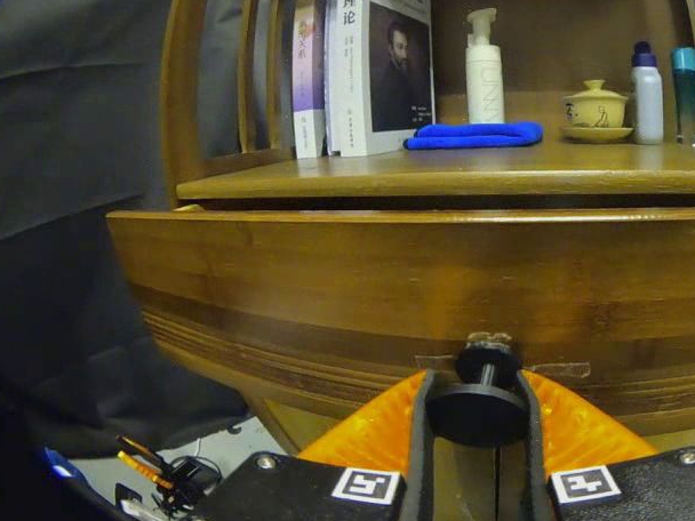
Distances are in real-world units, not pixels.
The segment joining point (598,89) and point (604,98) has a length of 3cm.
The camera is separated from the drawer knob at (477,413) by 11cm.
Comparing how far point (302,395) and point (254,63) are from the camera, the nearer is point (302,395).
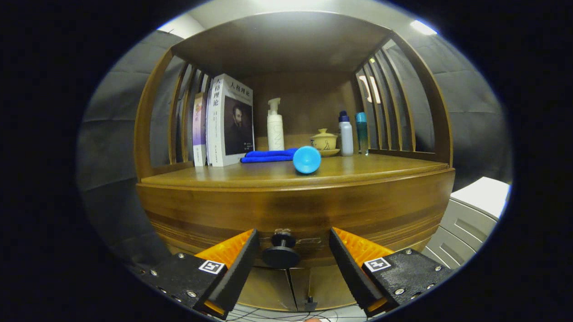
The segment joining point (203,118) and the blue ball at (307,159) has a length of 33cm.
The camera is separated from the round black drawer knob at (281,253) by 11cm.
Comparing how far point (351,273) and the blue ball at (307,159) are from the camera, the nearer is point (351,273).
